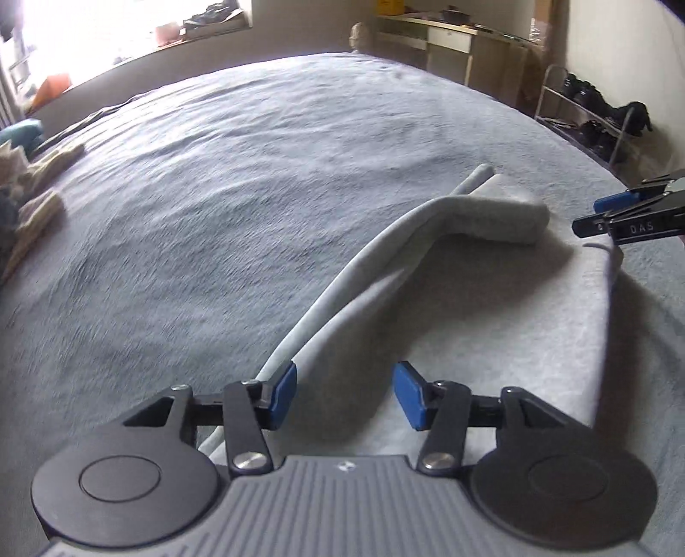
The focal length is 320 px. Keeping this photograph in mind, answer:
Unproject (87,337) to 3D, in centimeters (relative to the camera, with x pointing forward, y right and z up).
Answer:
(21.6, -22.6, -3.6)

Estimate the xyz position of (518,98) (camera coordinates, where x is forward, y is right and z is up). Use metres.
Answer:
(1.395, 1.004, 1.138)

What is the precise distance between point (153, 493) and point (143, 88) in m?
2.075

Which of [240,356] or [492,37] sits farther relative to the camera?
[492,37]

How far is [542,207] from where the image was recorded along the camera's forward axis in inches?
9.88

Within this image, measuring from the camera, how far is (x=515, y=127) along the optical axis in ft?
1.678

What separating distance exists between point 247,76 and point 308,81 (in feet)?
0.745

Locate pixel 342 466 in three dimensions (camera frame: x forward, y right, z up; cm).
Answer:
(6.1, 0.0, -3.5)

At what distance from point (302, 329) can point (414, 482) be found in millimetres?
155

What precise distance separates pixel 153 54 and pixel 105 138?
128.3 cm

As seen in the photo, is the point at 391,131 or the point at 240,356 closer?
the point at 240,356

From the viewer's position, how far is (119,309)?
0.775 feet

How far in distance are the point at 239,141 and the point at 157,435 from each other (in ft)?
1.538

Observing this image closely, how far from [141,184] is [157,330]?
0.904 ft

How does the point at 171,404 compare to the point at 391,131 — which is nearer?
the point at 171,404

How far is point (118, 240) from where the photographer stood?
0.295 metres

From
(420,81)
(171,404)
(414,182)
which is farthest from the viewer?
(420,81)

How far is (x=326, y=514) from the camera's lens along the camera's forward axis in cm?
4.7

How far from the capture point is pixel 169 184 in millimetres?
363

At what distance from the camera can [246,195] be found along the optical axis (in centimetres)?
33.4

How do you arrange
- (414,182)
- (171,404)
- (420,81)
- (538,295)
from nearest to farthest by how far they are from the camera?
(171,404) → (538,295) → (414,182) → (420,81)

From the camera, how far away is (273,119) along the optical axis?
0.485 metres

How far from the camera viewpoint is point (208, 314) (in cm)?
23.4
